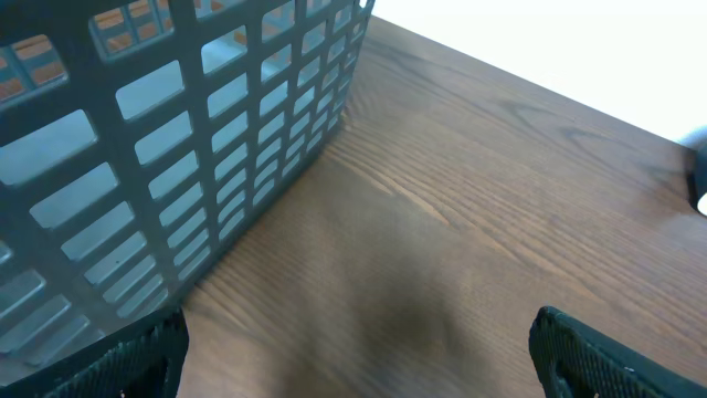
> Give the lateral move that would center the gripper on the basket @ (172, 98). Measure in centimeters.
6.7 left
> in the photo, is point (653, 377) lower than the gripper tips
yes
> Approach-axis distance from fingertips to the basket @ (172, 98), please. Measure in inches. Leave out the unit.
2.5
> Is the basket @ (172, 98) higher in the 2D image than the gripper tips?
yes
